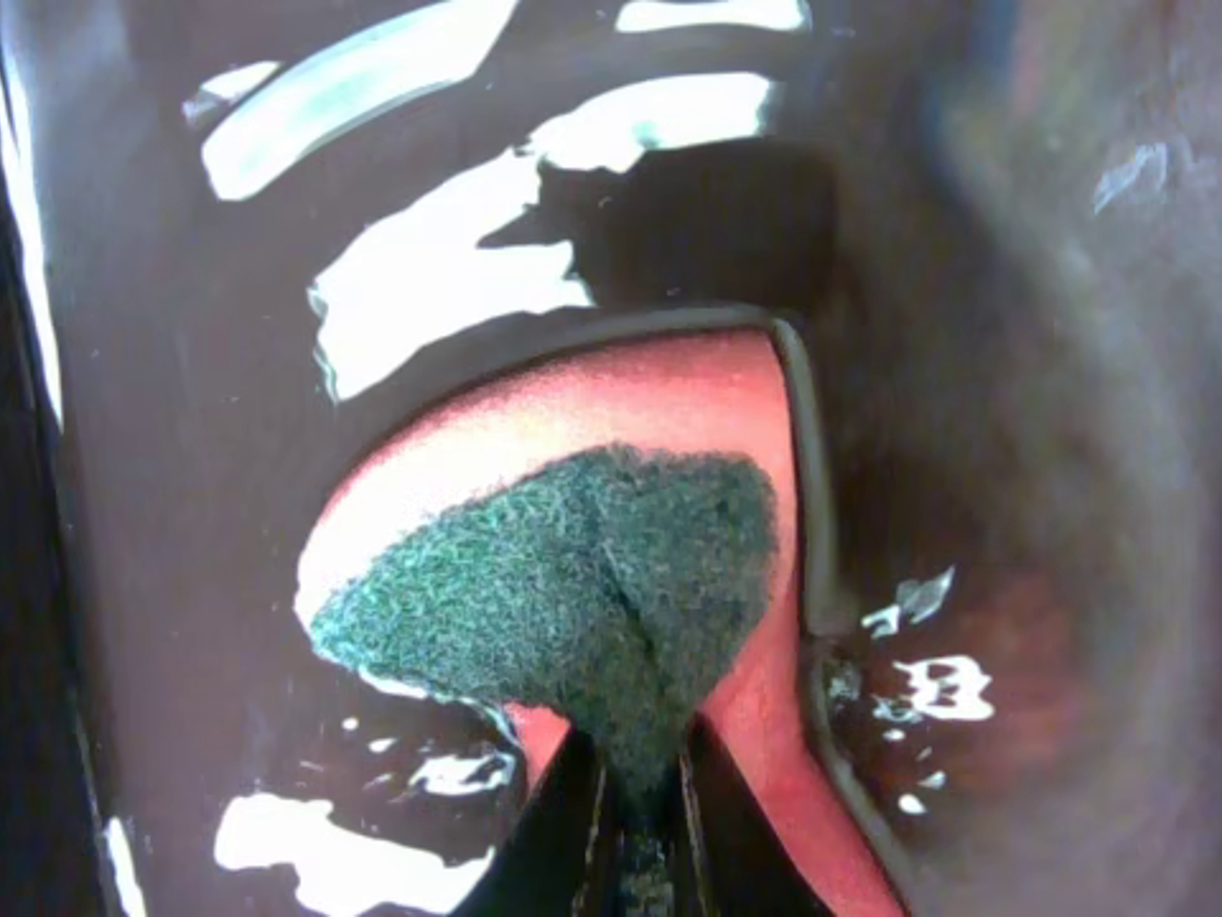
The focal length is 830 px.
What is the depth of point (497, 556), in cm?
8.4
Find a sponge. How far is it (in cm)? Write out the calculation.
Pixel: (571, 599)
Edges: (448, 509), (730, 662)
Span in pixels = √((730 - 448)² + (662 - 509)²) = 321 px
Physical span ≈ 3.3 cm
Distance from the camera = focal length · physical span / span in pixels = 830 · 3.3 / 321 = 8.5 cm
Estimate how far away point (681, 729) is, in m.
0.082
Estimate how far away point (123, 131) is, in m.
0.091
